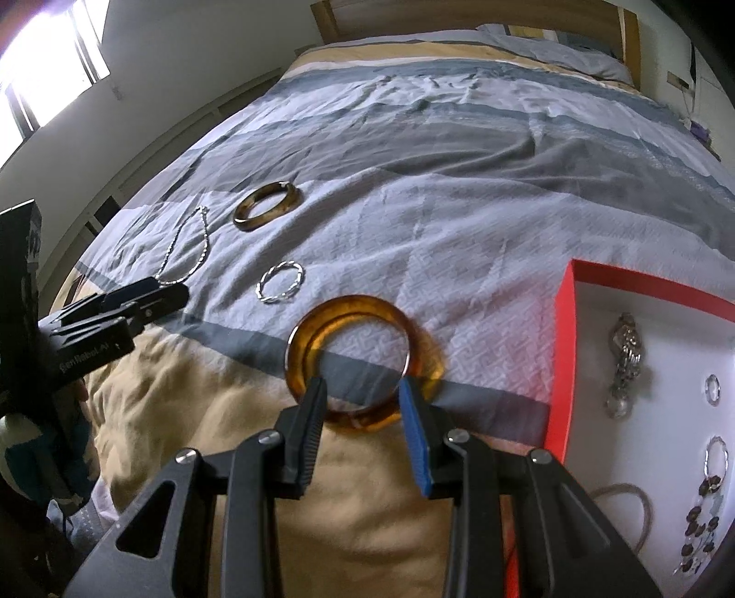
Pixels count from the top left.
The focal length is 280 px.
### Which is more close to camera, the spot at <431, 146> or the spot at <364, 96>?
the spot at <431, 146>

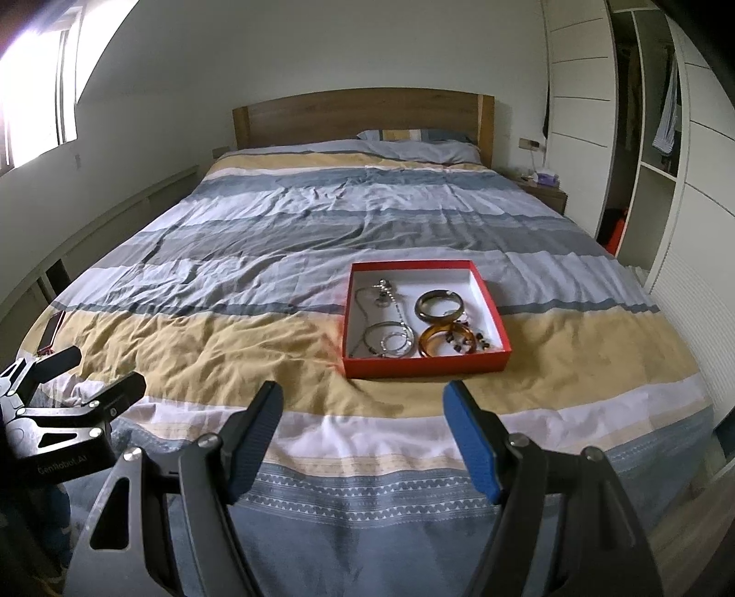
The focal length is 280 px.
### Which is more close to camera, the spot at <201, 94> or the spot at <403, 301>?
the spot at <403, 301>

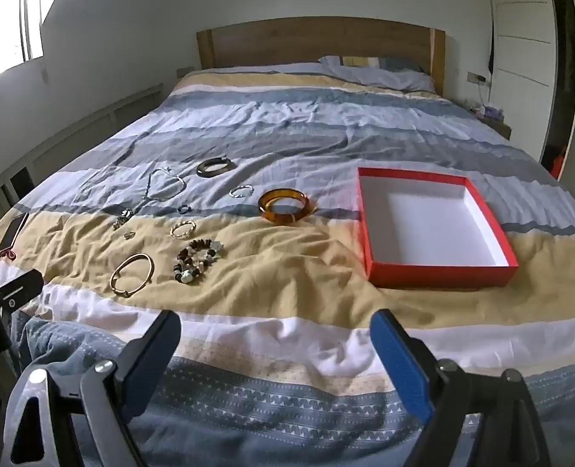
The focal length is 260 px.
### Which is more close to camera, the spot at <242, 173> or the spot at <219, 49>?
the spot at <242, 173>

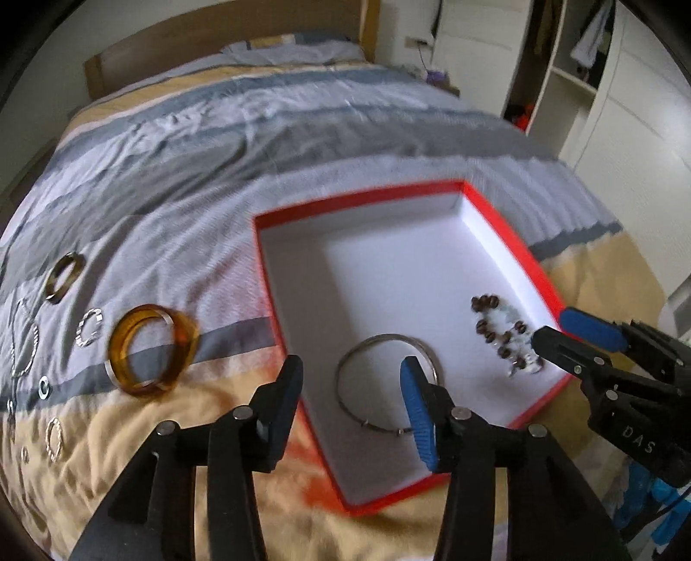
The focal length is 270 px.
### Which is more close to camera, the spot at <303, 69> or the spot at <239, 298>?
the spot at <239, 298>

